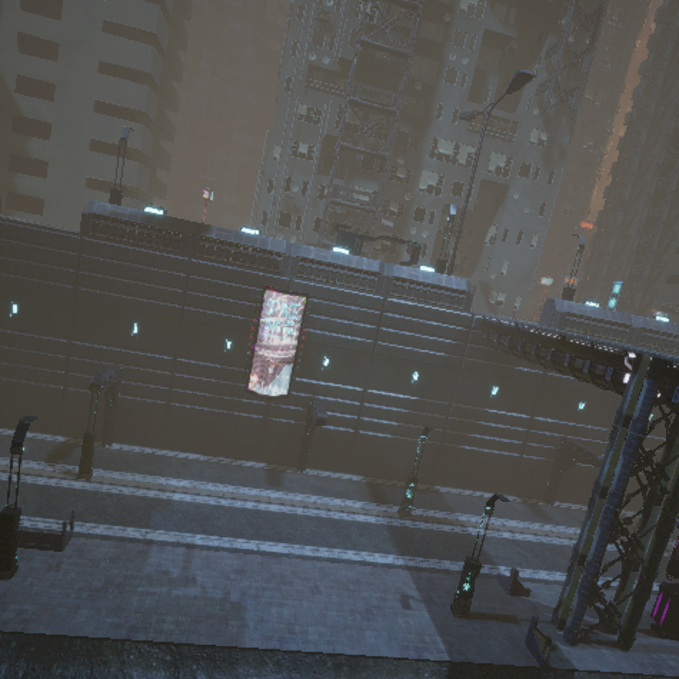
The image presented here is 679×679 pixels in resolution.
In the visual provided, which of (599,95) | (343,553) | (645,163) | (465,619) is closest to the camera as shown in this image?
(465,619)

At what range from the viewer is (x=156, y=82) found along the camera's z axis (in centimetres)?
3915

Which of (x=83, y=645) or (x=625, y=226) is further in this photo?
(x=625, y=226)

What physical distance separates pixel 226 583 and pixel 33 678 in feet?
21.5

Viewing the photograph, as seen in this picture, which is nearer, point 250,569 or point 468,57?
point 250,569

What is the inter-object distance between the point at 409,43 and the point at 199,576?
4068cm

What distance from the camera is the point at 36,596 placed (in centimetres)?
1493

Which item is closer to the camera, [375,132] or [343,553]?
[343,553]

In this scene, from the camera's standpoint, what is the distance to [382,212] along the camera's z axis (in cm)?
4225

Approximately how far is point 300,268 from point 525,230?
2679cm

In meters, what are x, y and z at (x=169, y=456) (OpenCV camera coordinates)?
(-10.41, 7.18, 27.28)

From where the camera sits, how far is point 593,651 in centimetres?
1851

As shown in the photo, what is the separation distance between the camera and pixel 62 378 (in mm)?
26250

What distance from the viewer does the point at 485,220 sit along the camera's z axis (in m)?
47.5

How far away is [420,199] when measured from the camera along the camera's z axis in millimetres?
42524

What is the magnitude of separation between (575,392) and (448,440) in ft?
31.6

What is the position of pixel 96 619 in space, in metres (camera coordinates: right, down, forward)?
(-8.07, 9.30, 14.58)

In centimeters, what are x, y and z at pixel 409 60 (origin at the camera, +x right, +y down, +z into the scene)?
(558, -2249, 3794)

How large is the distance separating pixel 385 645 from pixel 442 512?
12.4 meters

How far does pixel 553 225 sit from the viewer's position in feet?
251

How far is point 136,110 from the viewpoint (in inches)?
1484

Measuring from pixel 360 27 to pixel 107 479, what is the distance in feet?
122

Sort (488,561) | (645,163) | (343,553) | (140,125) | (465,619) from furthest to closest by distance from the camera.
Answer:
(645,163)
(140,125)
(488,561)
(343,553)
(465,619)
